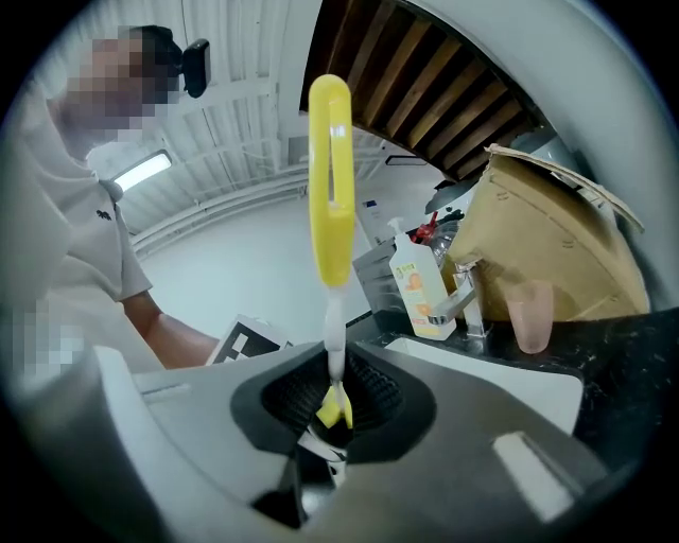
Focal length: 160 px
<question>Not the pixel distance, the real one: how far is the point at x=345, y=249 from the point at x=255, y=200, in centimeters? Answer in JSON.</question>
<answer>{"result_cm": 262.4}</answer>
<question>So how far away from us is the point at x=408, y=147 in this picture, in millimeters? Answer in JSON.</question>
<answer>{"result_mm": 1521}</answer>
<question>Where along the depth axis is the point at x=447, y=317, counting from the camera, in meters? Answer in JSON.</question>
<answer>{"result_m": 0.218}</answer>
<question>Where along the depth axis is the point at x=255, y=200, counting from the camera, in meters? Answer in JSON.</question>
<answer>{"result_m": 2.163}</answer>
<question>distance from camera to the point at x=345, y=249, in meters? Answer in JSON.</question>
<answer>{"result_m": 0.076}</answer>
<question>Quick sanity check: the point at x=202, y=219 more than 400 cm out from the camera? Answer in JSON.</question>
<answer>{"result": false}</answer>
